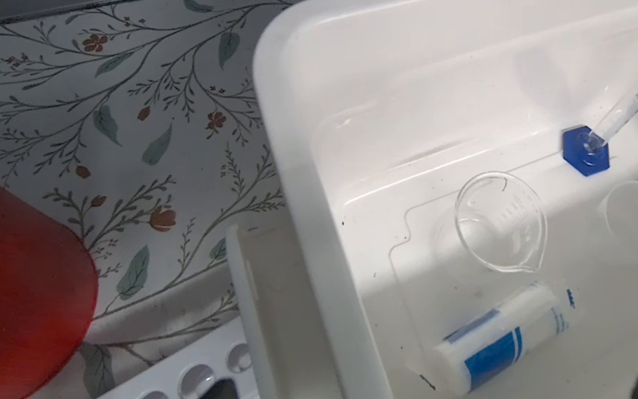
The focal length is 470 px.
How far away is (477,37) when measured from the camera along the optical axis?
0.231 meters

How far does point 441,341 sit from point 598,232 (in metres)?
0.152

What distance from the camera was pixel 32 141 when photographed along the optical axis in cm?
37.3

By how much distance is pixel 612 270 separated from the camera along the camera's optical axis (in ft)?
1.058

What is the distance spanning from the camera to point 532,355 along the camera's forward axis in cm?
30.9

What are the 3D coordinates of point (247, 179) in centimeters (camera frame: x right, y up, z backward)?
(-4.6, 1.5, -35.8)

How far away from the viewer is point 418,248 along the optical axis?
334 mm

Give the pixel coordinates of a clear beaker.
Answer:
(500, 231)

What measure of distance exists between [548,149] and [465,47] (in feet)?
0.545

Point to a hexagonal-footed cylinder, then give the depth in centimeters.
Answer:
(581, 156), 34.3 centimeters

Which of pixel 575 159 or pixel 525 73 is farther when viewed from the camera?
pixel 575 159

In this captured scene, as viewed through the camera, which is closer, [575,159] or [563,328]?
[563,328]

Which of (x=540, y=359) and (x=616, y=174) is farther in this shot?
(x=616, y=174)

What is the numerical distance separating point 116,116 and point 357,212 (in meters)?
0.184

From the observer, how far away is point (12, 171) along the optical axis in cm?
36.6

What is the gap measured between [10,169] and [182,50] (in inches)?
5.13

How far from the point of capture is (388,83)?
241 millimetres

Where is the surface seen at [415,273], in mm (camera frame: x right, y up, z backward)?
(69, -47, -329)

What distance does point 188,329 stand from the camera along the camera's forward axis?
1.078 feet

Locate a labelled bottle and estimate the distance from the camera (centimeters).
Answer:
(504, 341), 28.0 centimeters
